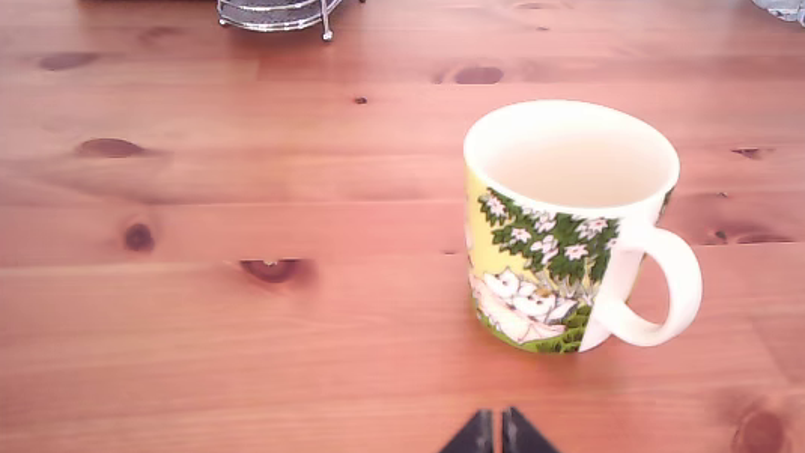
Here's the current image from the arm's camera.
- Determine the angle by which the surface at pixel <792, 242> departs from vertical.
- Approximately 90°
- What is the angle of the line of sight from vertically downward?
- Approximately 52°
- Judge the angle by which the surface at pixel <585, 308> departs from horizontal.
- Approximately 81°
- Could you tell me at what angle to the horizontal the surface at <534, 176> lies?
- Approximately 74°
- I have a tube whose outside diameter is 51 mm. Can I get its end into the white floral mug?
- Yep
